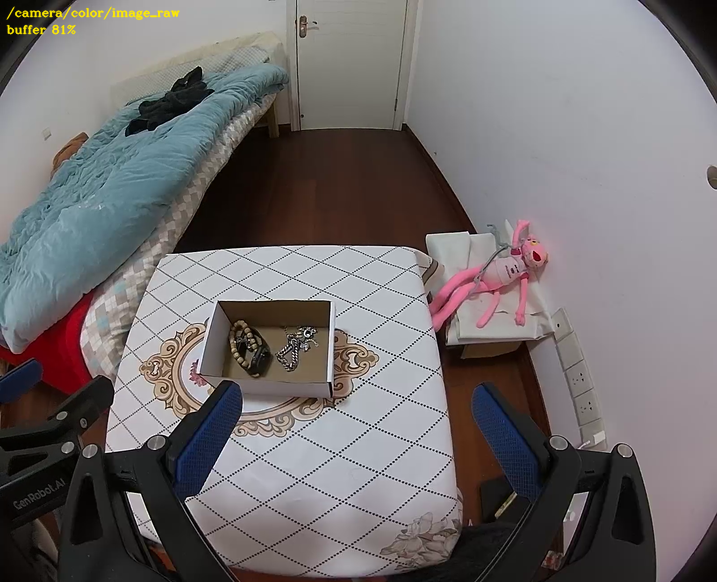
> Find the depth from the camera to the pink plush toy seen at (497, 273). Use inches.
30.6 inches
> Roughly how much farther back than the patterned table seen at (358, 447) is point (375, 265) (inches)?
7.1 inches
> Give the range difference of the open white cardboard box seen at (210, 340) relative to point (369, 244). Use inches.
-33.3 inches
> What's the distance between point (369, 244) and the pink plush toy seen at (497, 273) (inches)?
23.1 inches
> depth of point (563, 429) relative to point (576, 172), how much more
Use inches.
3.6 inches
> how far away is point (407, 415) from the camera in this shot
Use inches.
14.2 inches
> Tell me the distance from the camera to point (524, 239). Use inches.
29.2 inches
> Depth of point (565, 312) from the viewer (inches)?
24.8 inches
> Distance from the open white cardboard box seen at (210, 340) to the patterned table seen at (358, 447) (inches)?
9.9 inches
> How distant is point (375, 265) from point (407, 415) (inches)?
10.9 inches
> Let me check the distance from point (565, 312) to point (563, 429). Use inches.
14.0 inches
